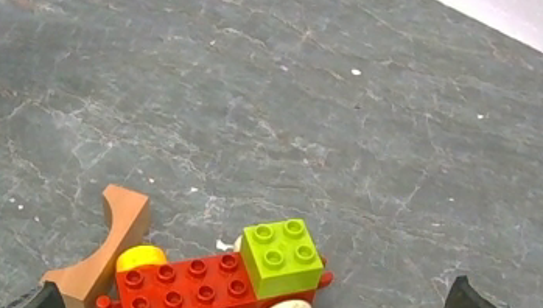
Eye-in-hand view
Euclidean the spot at pixel (203, 148)–the spot at pixel (478, 7) (inches) ... 12.5
farther one between the spot at pixel (203, 148) and the spot at pixel (430, 10) ... spot at pixel (430, 10)
true distance the spot at pixel (313, 218) to the spot at pixel (330, 249) (inches) ... 1.0
distant one of the spot at pixel (478, 7), the spot at pixel (313, 218) ... spot at pixel (478, 7)
viewer distance to the spot at pixel (413, 232) (inches) ... 16.1
